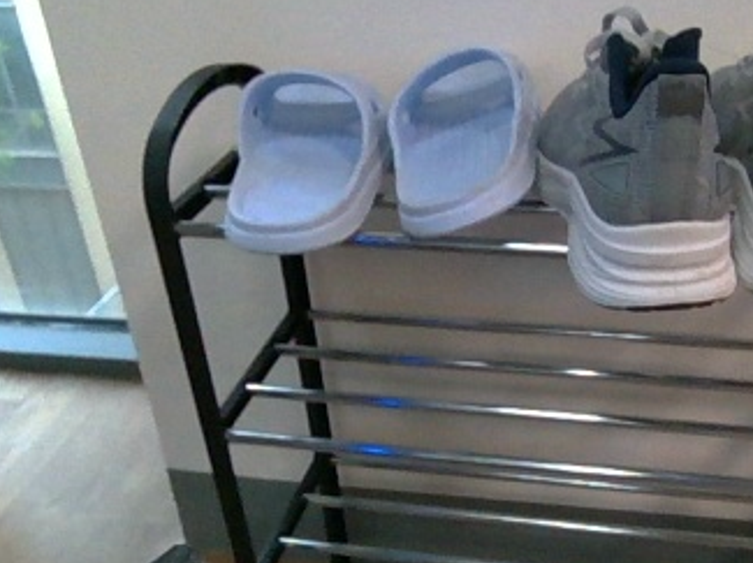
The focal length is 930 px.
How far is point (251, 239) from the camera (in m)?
0.56
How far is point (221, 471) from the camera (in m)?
0.69
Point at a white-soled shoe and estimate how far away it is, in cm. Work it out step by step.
Pixel: (313, 147)
Edge pixels: (297, 252), (321, 75)
Span in pixels = √((321 - 297)² + (252 - 75)²) = 179 px
Actual span ≈ 11.4 cm
Distance from the camera = focal length · actual span / span in pixels = 930 · 11.4 / 179 = 59.2 cm
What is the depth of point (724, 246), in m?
0.50
